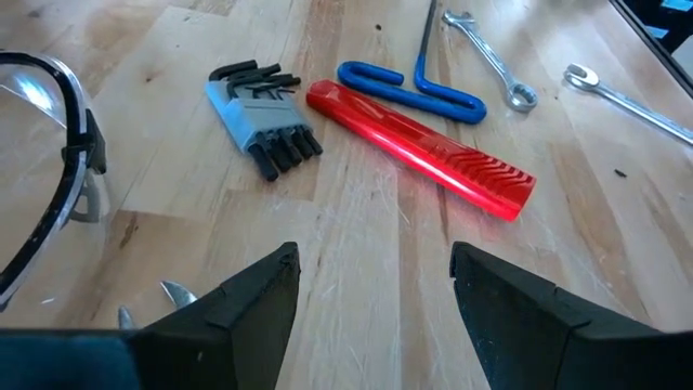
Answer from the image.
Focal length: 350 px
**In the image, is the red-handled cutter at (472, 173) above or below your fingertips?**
above

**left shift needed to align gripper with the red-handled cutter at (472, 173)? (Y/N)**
N

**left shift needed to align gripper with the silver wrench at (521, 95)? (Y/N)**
N

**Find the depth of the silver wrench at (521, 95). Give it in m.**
about 0.258 metres

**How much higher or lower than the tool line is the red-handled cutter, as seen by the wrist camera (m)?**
0.004 metres up

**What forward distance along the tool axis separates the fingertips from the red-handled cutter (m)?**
about 0.082 metres

